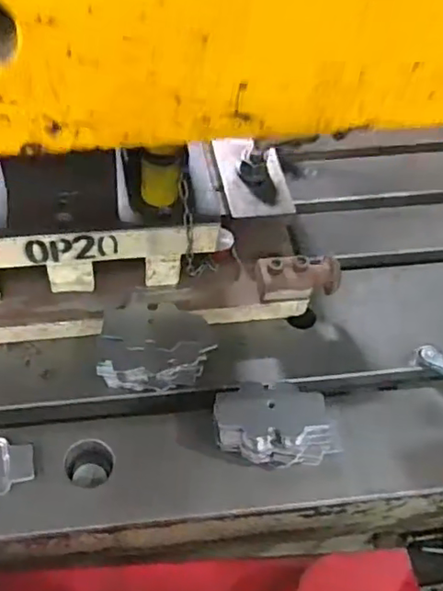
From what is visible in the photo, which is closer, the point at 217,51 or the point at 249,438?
the point at 217,51

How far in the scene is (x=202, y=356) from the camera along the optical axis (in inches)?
24.36

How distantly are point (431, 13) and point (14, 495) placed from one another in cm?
52.0

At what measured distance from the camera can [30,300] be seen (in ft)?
2.156

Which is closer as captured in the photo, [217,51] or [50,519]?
[217,51]

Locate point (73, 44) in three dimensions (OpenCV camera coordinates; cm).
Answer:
(-5.7, -9.3, 21.8)

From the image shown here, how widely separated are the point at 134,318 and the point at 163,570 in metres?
0.286

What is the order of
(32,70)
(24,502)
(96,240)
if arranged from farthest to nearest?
(96,240)
(24,502)
(32,70)

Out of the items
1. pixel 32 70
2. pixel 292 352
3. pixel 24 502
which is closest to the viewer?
pixel 32 70

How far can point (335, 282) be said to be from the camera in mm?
689

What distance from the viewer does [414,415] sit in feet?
2.147

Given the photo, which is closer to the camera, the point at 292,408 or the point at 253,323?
the point at 292,408

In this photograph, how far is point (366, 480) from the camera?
59.2 cm

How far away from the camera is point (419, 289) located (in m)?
0.808

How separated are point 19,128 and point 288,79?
11.5 centimetres

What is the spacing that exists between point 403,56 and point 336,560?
46.6cm

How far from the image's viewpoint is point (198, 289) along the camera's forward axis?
692 mm

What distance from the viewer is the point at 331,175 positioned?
901mm

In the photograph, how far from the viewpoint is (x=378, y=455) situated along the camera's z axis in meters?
0.611

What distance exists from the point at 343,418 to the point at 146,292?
264 millimetres

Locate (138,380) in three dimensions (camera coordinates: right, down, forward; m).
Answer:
(-0.092, 0.094, 0.605)

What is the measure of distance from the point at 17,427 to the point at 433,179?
28.57 inches

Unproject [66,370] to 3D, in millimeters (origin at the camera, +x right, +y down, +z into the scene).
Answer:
(-178, 88, 631)
